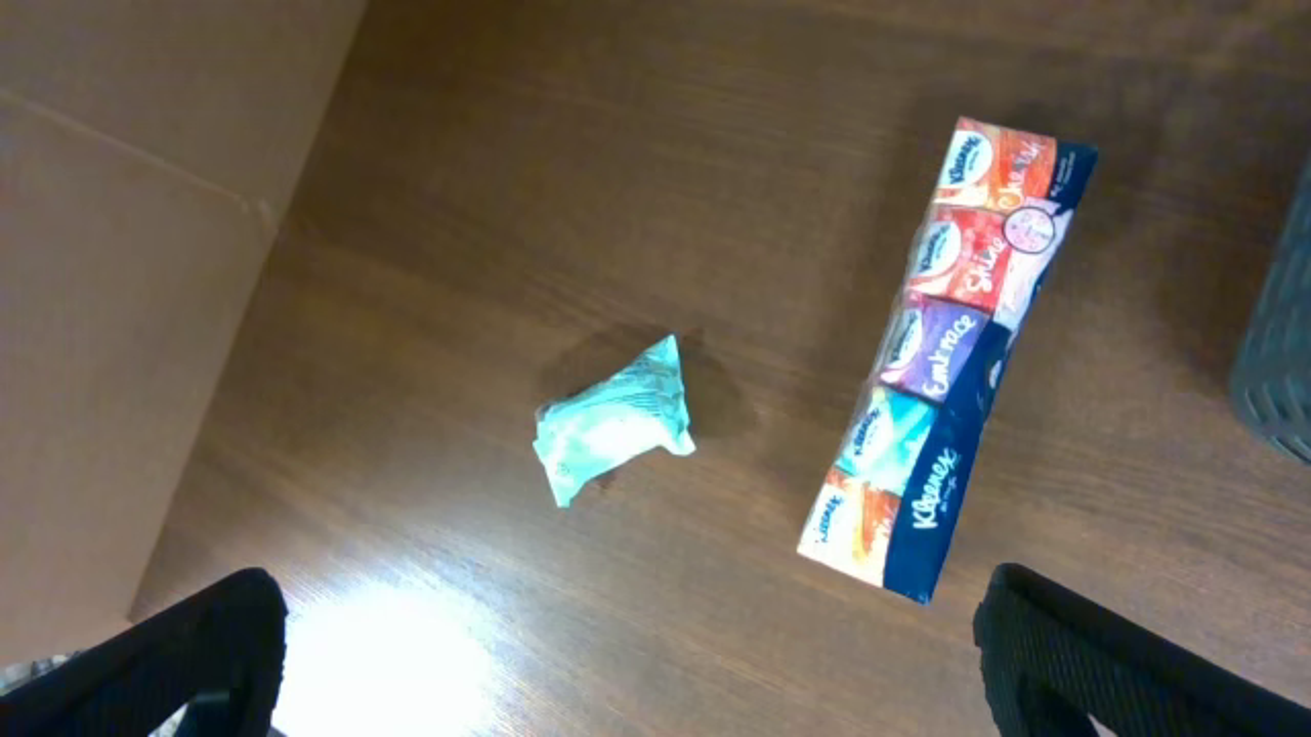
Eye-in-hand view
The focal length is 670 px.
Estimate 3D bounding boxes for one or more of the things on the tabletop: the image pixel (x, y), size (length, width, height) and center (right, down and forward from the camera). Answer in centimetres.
light blue plastic wrapper: [642, 408], [11.1, 7.6, 4.5], [-2.6, 3.6, 45.0] cm

